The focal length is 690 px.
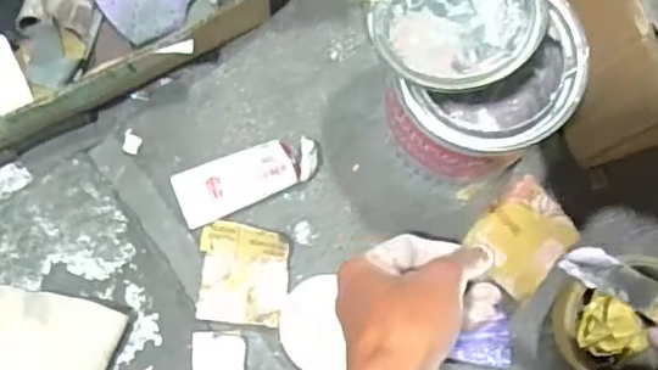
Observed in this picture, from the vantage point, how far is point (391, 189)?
49.3 cm

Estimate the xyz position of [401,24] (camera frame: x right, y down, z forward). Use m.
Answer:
(0.039, -0.087, 0.374)

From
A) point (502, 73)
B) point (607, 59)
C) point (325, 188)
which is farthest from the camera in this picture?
point (325, 188)

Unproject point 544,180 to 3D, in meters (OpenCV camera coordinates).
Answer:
(0.154, -0.003, 0.492)

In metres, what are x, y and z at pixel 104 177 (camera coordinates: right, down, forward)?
(-0.160, -0.006, 0.489)

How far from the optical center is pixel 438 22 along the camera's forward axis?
371 millimetres

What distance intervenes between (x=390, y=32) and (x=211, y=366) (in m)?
0.247

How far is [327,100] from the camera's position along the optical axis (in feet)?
1.646

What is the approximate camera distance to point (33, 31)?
46.9 cm

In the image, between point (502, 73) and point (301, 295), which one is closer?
point (502, 73)

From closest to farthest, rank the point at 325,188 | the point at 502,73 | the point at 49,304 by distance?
the point at 502,73 → the point at 49,304 → the point at 325,188

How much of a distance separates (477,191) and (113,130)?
0.263 m

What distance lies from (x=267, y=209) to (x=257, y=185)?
2.2 cm

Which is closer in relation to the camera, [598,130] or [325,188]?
[598,130]

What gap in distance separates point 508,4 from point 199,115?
9.36 inches

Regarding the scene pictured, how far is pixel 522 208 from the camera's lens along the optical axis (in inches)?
17.83

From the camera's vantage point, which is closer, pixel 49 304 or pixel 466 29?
pixel 466 29

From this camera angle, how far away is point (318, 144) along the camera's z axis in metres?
0.496

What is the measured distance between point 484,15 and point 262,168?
184mm

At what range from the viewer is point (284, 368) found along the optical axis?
0.473 metres

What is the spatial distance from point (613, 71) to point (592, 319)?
0.168 metres

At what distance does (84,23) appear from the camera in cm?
46.4

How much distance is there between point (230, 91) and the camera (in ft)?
1.654
